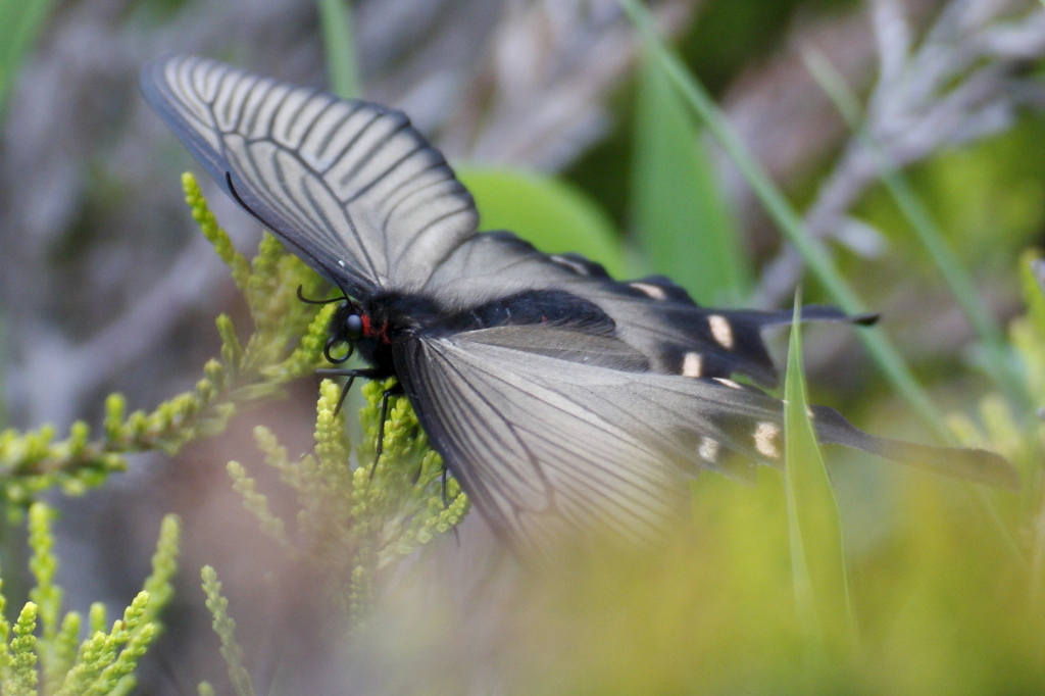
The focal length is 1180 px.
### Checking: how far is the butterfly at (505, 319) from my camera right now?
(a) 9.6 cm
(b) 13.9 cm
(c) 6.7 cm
(a)

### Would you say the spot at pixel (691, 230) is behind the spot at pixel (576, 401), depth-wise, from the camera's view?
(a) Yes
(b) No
(a)

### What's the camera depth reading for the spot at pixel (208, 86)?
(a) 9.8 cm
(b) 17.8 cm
(a)

